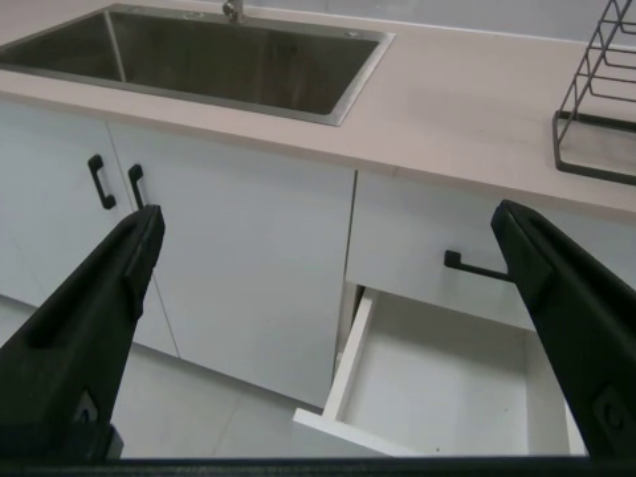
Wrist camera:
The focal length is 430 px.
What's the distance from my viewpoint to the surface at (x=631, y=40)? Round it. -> about 87 centimeters
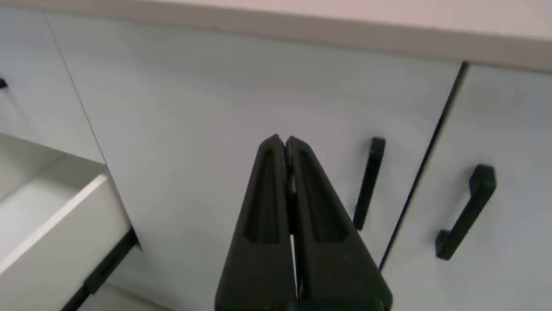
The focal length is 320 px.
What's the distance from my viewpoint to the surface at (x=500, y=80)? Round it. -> about 21 centimeters
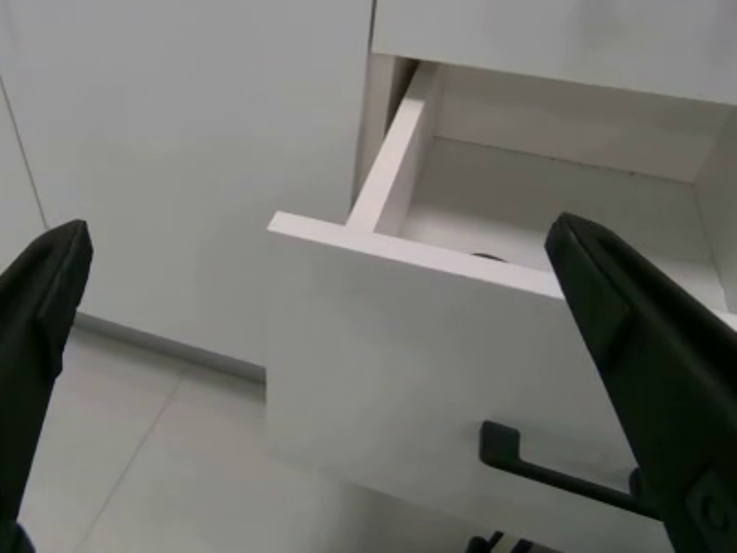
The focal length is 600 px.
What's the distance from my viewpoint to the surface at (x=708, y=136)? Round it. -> about 66 centimeters
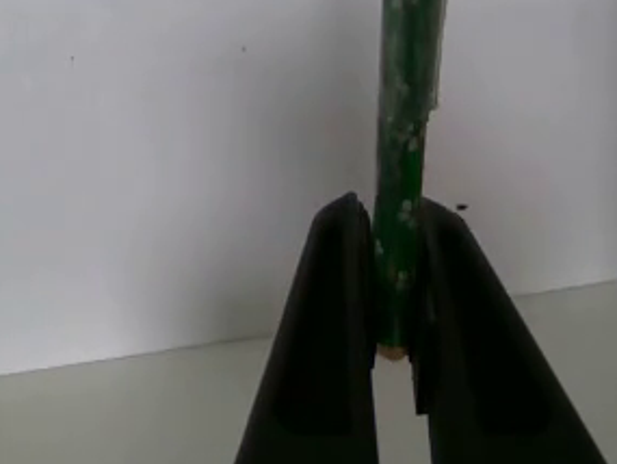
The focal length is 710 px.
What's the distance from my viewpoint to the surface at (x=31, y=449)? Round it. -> about 19 centimeters
